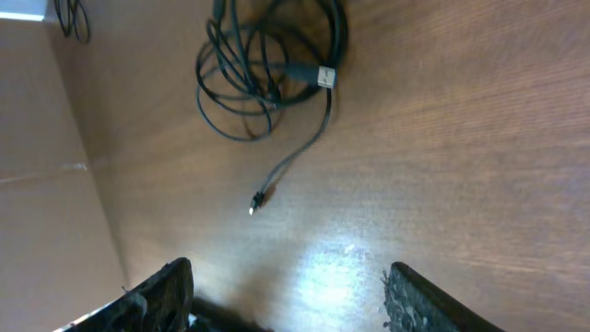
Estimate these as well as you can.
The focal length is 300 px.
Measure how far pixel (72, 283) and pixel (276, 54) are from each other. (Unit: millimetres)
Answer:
903 mm
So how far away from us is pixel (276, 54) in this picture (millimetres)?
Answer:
274 mm
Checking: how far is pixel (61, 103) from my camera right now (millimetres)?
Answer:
832 mm
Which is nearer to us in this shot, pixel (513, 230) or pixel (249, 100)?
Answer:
pixel (513, 230)
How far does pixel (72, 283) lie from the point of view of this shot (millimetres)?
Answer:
812 mm
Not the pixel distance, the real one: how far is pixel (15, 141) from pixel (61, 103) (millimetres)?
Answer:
147 mm
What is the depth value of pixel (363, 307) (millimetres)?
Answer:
276 mm
